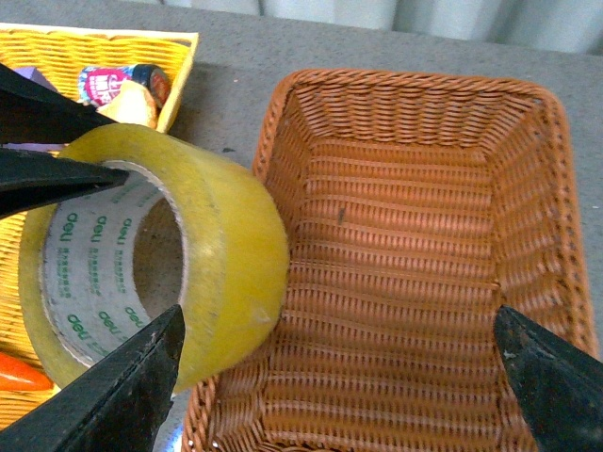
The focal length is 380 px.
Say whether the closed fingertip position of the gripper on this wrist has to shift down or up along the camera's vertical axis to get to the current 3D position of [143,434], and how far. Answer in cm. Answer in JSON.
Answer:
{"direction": "down", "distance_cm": 2.0}

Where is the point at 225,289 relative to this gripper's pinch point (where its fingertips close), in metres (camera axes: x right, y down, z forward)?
(-0.034, -0.002, 0.027)

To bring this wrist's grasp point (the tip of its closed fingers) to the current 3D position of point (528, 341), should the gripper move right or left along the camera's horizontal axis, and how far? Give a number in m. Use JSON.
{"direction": "right", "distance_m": 0.044}

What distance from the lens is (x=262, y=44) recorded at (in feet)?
1.51

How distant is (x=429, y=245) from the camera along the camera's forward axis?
31.8cm

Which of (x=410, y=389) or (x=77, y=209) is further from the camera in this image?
(x=410, y=389)

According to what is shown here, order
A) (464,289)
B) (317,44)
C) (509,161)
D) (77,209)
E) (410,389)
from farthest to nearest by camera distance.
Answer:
(317,44), (509,161), (464,289), (410,389), (77,209)

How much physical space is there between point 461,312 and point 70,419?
11.14 inches

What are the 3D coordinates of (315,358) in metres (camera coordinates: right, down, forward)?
(0.010, 0.097, 0.284)

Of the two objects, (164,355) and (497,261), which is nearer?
(164,355)

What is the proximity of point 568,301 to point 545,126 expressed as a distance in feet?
0.48

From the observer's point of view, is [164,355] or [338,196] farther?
[338,196]

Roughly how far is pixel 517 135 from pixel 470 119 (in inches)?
1.65

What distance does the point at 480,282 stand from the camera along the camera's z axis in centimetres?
29.8

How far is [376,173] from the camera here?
13.76 inches

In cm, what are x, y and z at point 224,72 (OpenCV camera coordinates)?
(-9.1, -18.7, 44.2)

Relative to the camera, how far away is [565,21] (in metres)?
0.41

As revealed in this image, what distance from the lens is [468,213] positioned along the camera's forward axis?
325 mm

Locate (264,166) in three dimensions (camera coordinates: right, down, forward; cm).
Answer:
(-3.0, -5.2, 30.3)

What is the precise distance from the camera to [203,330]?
0.412 ft

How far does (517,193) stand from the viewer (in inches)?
12.14

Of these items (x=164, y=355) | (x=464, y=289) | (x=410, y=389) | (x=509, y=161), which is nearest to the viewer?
(x=164, y=355)

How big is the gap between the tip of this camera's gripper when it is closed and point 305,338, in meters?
0.20

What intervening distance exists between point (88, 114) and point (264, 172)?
0.15 meters

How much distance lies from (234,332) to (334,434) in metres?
0.17

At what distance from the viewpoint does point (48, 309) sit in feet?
0.53

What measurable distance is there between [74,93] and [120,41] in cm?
9.1
